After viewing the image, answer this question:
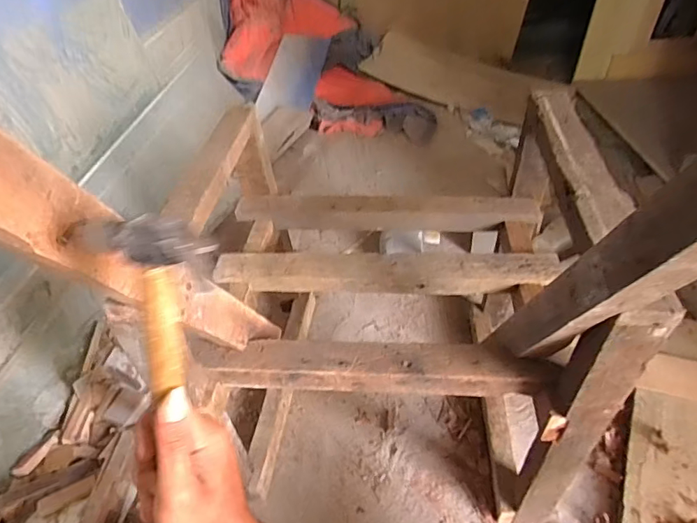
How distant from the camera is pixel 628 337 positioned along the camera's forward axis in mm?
455

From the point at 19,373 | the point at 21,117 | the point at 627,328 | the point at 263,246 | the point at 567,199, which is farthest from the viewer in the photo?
the point at 21,117

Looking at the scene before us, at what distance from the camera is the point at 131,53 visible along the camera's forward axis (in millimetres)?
1555

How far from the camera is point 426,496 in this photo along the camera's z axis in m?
0.849

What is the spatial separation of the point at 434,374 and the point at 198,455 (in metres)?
0.375

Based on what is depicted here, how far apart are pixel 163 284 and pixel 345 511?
2.329ft

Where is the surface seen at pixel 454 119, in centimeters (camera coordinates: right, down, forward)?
(41.7, -55.1, 189.8)

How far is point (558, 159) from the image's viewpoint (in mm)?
647

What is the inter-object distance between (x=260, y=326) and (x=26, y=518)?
59.6cm

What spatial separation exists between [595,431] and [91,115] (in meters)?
1.430

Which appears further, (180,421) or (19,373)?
(19,373)

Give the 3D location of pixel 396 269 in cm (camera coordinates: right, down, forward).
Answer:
(8.1, 1.6, 79.1)

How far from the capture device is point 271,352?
2.194ft

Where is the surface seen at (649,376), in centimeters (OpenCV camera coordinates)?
(66.1, 25.6, 101.8)

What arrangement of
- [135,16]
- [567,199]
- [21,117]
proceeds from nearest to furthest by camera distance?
[567,199] → [21,117] → [135,16]

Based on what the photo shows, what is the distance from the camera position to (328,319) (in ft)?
3.876

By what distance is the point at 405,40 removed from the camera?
224.3cm

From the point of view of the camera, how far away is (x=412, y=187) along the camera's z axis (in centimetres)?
153.9

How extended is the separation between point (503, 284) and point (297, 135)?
122.3 centimetres

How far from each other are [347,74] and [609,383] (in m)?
1.826

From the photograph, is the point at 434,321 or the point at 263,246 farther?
the point at 434,321

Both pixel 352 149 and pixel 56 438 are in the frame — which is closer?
pixel 56 438

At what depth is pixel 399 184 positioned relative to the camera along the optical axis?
5.100ft
